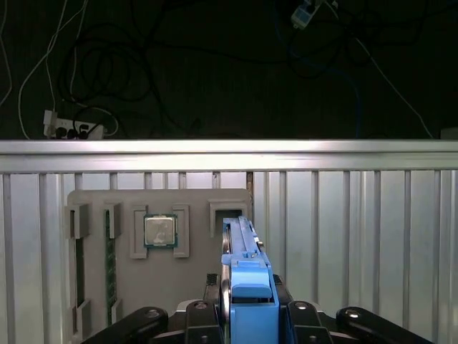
[request] Tell me the distance between the camera and the memory stick. Give it in centimeters.
[reply] 30.4 cm or so.
[request] which one is more distant the disk or the grey fixture tray
[reply] The grey fixture tray is the more distant one.
[request] From this vantage point, how far off is the processor chip? Give it in centimeters.
[reply] Close to 31.0 cm.
